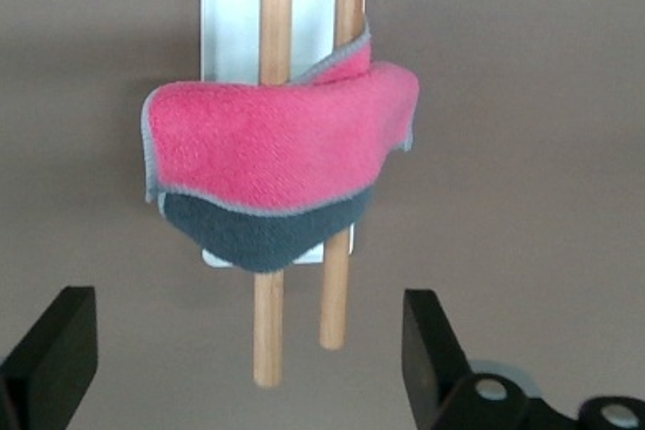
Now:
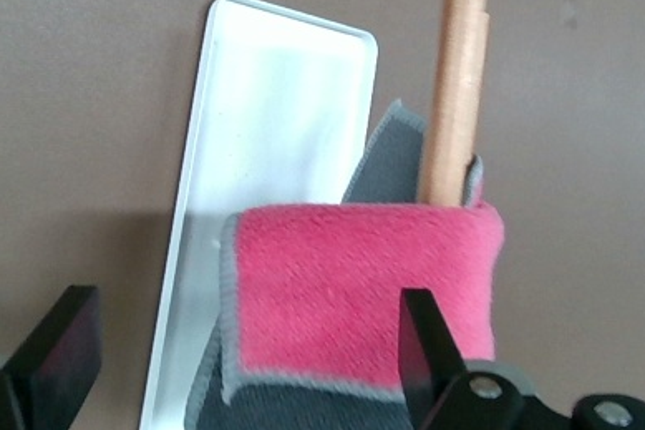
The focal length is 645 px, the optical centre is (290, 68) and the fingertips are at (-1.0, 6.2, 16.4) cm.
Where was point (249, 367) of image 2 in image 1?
[164, 183]
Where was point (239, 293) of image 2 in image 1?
[152, 139]
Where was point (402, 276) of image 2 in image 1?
[229, 132]
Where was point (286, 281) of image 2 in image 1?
[173, 133]
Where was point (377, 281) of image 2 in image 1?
[219, 135]
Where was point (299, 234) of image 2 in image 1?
[175, 104]
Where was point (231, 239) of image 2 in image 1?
[145, 106]
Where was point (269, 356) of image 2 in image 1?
[171, 177]
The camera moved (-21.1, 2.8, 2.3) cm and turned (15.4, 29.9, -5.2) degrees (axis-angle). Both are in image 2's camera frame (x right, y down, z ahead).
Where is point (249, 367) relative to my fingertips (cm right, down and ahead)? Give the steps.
Same point in image 1: (164, 183)
Lens distortion: small
Without the rotation = (164, 183) rotated by (-15.4, -29.9, 5.2) degrees = (-342, 415)
Parallax in x = -342 - 249 = -591 px
Pixels from centre = -342 - 290 = -632 px
Depth = (focal length * move right - pixels from centre * move ahead) / parallax = (645 * (-21.1) - (-632) * 2.3) / (-591) = (-13609.5 - (-1453.6)) / (-591) = -12155.9 / (-591) = 20.6 cm
Right of the camera = (x - centre x) * depth / focal length = (249 - 290) * 20.6 / 645 = -1.3 cm
Down from the camera = (y - centre y) * depth / focal length = (367 - 68) * 20.6 / 645 = 9.5 cm
Offset = (right, down, depth) - fingertips = (-1.3, 9.5, 20.6) - (-1.0, 6.2, 16.4) = (-0.3, 3.3, 4.2) cm
Between the fingers? no
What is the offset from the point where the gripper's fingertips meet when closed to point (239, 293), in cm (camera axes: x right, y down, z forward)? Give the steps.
Same point in image 1: (152, 139)
Lens distortion: small
Without the rotation = (152, 139) rotated by (-15.4, -29.9, 5.2) degrees = (-346, 347)
Parallax in x = -346 - 239 = -585 px
Pixels from centre = -346 - 290 = -636 px
Depth = (focal length * move right - pixels from centre * move ahead) / parallax = (645 * (-21.1) - (-636) * 2.3) / (-585) = (-13609.5 - (-1462.8)) / (-585) = -12146.7 / (-585) = 20.8 cm
Right of the camera = (x - centre x) * depth / focal length = (239 - 290) * 20.8 / 645 = -1.6 cm
Down from the camera = (y - centre y) * depth / focal length = (293 - 68) * 20.8 / 645 = 7.3 cm
Offset = (right, down, depth) - fingertips = (-1.6, 7.3, 20.8) - (-1.0, 6.2, 16.4) = (-0.6, 1.1, 4.4) cm
Between the fingers? no
